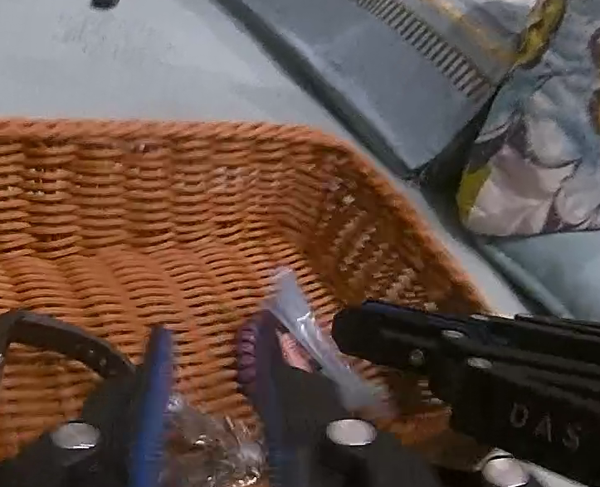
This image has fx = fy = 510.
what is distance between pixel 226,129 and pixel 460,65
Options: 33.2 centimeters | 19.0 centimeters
33.2 centimeters
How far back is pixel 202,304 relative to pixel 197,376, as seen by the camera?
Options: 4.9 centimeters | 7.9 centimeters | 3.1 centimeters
3.1 centimeters
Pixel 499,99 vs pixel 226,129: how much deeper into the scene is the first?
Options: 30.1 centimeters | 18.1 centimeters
18.1 centimeters
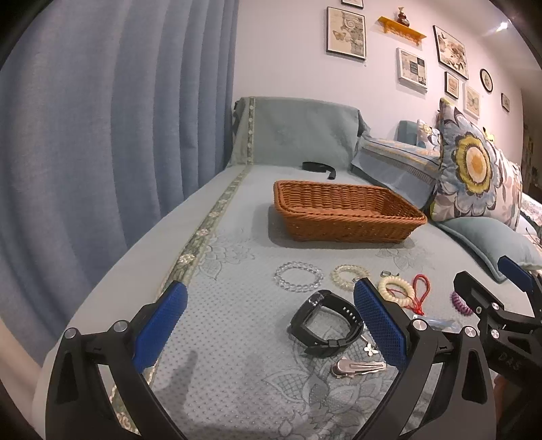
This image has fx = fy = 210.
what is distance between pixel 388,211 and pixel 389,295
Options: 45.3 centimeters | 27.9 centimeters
27.9 centimeters
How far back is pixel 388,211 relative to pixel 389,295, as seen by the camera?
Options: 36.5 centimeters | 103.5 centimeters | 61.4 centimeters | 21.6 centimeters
21.6 centimeters
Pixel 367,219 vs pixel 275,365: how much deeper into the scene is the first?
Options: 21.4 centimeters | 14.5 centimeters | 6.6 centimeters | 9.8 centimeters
14.5 centimeters
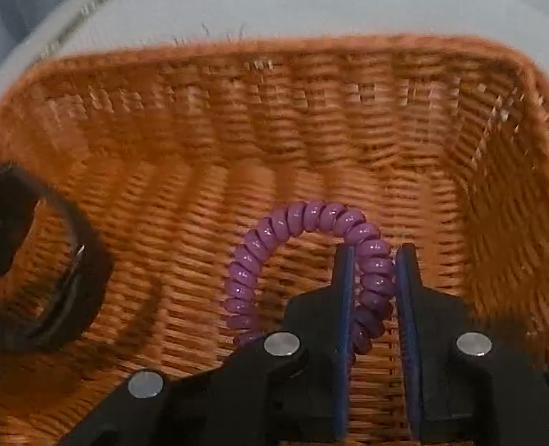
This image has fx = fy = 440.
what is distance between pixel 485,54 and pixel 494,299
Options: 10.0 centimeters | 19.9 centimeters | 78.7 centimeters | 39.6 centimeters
10.0 centimeters
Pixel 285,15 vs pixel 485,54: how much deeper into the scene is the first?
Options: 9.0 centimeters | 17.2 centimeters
17.2 centimeters
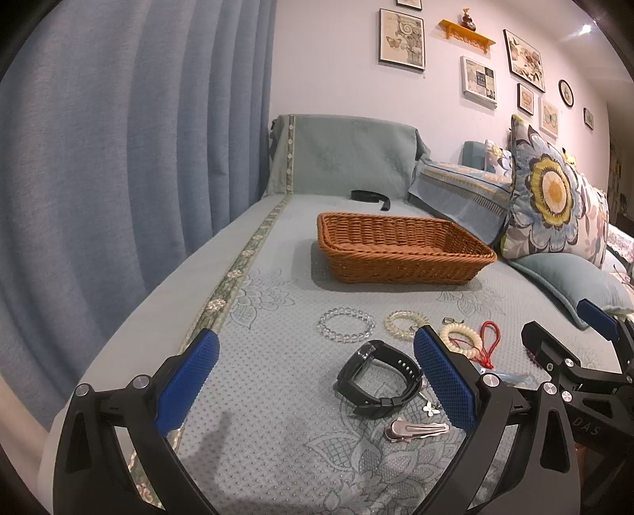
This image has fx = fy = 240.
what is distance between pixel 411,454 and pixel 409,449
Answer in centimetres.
0.4 centimeters
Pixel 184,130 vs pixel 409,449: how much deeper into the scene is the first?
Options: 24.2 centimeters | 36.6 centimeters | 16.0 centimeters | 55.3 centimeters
36.6 centimeters
